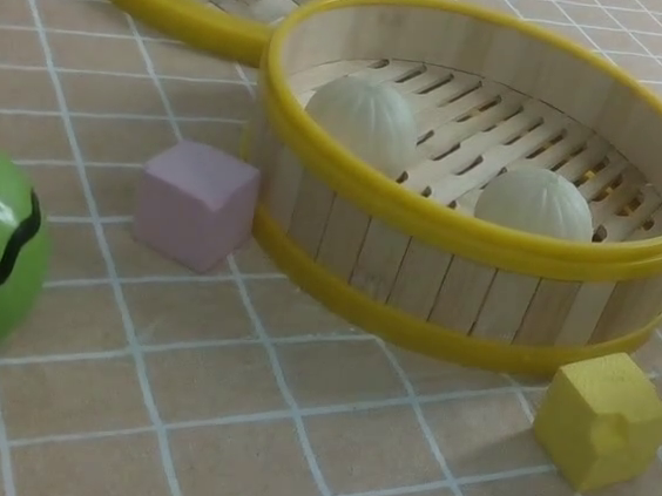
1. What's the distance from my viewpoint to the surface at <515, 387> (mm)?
423 mm
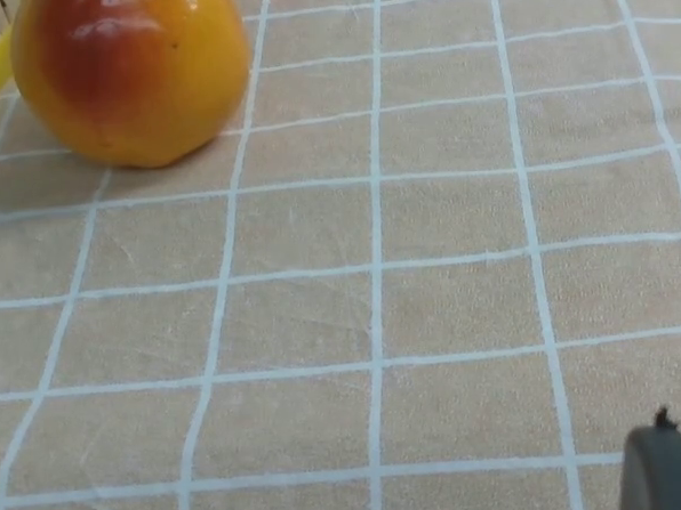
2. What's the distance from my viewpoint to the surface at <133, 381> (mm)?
300 mm
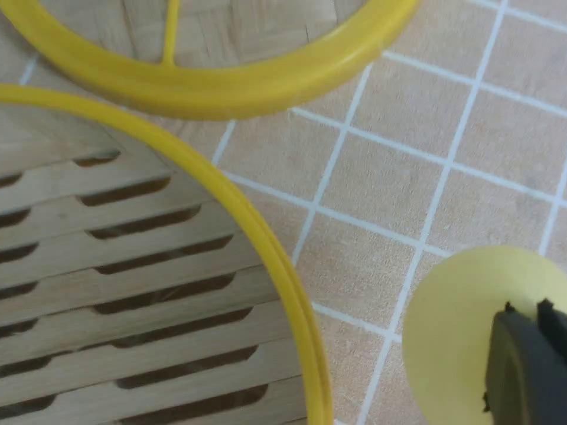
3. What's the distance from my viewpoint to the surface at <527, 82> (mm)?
232 mm
